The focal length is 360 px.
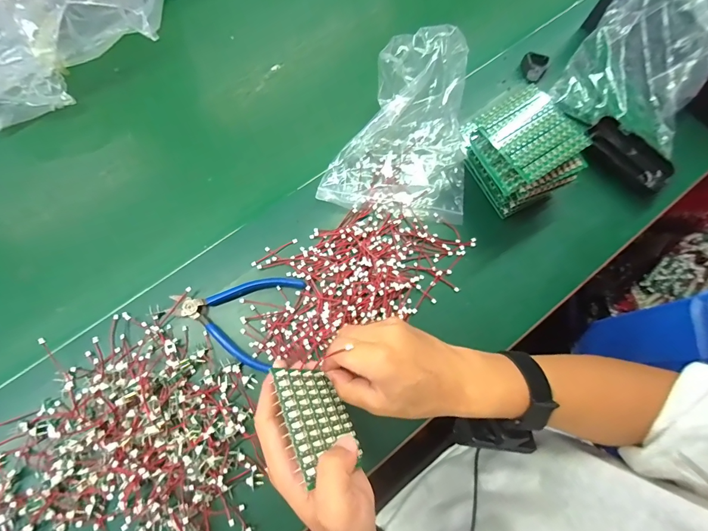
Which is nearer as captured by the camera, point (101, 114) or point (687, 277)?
point (101, 114)

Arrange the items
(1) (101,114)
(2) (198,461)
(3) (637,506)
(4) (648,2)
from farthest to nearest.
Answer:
(1) (101,114), (4) (648,2), (2) (198,461), (3) (637,506)

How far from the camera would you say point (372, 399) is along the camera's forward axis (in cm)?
28.1

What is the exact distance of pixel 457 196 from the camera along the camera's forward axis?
436 millimetres

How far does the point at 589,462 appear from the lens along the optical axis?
0.31 m

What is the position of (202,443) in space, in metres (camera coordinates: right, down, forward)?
(-0.146, 0.172, 0.345)

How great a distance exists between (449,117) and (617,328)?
1.638ft

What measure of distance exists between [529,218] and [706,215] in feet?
2.22

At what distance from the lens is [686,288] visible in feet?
2.31

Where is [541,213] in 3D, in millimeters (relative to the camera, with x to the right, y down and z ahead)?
(226, -63, 429)

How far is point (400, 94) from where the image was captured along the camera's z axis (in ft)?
1.42

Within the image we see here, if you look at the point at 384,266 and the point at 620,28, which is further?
the point at 620,28

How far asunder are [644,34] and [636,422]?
448mm

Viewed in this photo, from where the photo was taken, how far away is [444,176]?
1.448ft

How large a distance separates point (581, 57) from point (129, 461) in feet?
2.29

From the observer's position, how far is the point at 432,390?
10.55 inches

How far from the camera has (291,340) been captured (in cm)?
38.2

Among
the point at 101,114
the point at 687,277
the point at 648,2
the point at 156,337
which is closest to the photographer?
the point at 156,337

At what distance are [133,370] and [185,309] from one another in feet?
0.25

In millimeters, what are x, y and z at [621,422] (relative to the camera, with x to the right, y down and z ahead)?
(240, 141, 322)

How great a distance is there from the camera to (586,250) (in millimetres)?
435

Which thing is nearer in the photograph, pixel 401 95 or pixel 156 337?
pixel 156 337

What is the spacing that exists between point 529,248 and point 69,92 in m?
0.63
